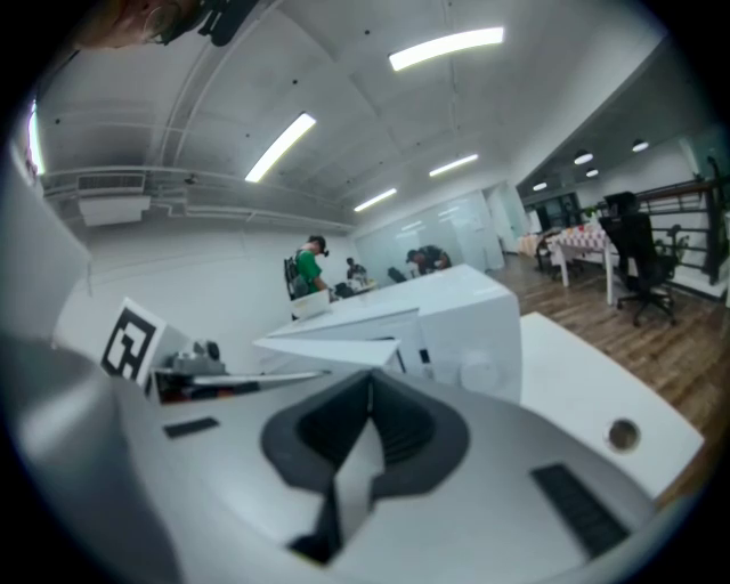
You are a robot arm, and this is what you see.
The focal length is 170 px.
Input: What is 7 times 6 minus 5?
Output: It's 37.
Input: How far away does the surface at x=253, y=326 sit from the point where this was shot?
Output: 2.64 m
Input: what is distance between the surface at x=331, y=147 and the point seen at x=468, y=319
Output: 4.11 m
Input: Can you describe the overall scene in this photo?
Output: This is a fisheye view of a bright, white-walled indoor workspace, with a grey gripper-like device filling the foreground. White furniture stands just beyond it, and a few people are at work further back. Long ceiling lights hang overhead, and a seating area with a table is off to the right.
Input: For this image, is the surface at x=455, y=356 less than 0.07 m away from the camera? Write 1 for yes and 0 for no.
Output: 0
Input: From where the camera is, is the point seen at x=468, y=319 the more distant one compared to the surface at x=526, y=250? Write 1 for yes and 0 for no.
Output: 0
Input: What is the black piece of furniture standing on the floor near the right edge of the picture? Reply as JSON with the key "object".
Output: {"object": "office chair"}
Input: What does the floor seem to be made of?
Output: It seems to be wood or wood-look planks.
